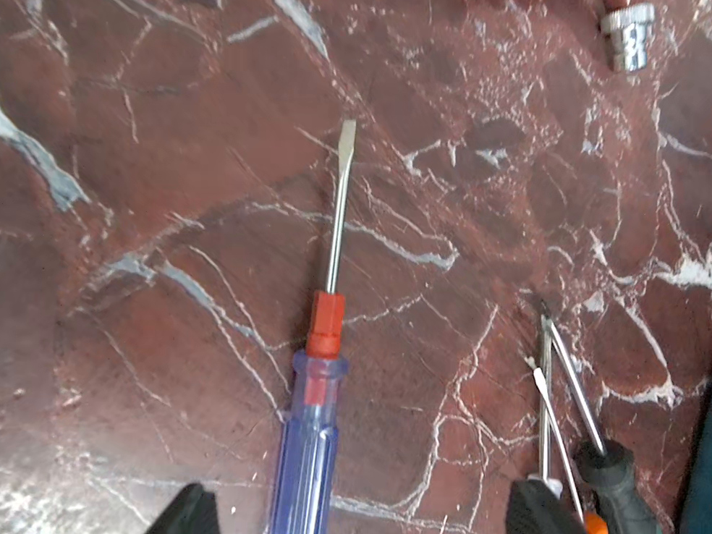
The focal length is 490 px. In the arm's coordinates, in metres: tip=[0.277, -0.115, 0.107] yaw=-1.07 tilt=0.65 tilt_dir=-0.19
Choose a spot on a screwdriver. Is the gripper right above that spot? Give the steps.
Screwdriver: pixel (312, 433)
Going straight down, the gripper lands at: (248, 374)
Error right in the picture ≈ 0.019 m
Error up in the picture ≈ -0.019 m
Picture right, in the arm's axes = (cos(yaw), sin(yaw)) = (cos(-1.07), sin(-1.07)) = (0.480, -0.877)
Picture up, in the arm's axes = (-sin(yaw), cos(yaw)) = (0.877, 0.480)
Move = error right × picture right + error up × picture up = 0.019 × (0.480, -0.877) + (-0.019) × (0.877, 0.480) = (-0.008, -0.026) m
Goal = tip + move = (0.277, -0.115) + (-0.008, -0.026) = (0.269, -0.141) m
Length of the move = √((-0.008)² + (-0.026)²) = 0.027 m
Lined up (within 0.02 m)? 0.027 ≥ 0.02, so no
